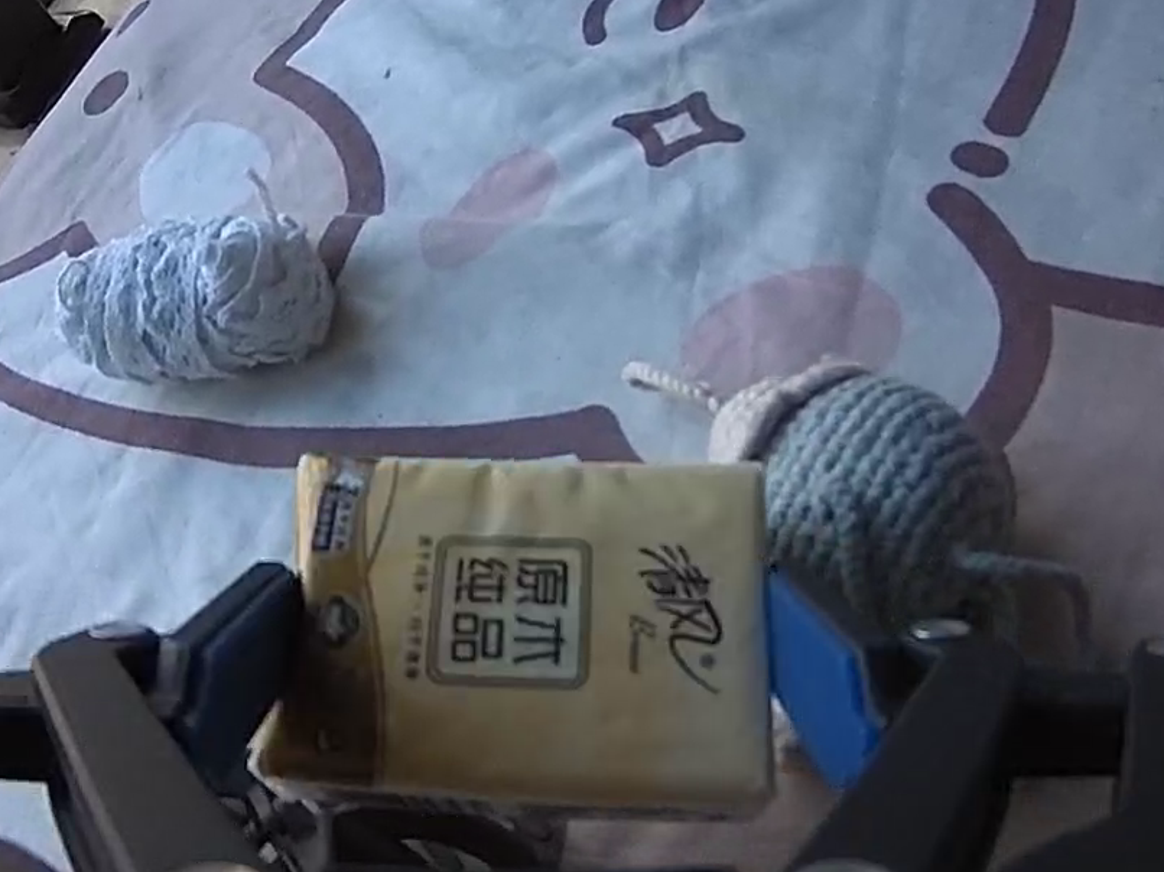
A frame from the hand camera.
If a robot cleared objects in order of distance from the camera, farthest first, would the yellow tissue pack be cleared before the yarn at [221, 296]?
no
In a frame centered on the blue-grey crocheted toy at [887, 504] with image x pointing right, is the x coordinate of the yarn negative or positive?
negative
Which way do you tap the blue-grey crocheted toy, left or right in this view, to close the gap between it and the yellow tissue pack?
left
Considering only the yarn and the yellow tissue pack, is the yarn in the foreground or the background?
the background
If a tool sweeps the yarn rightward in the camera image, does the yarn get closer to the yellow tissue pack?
yes
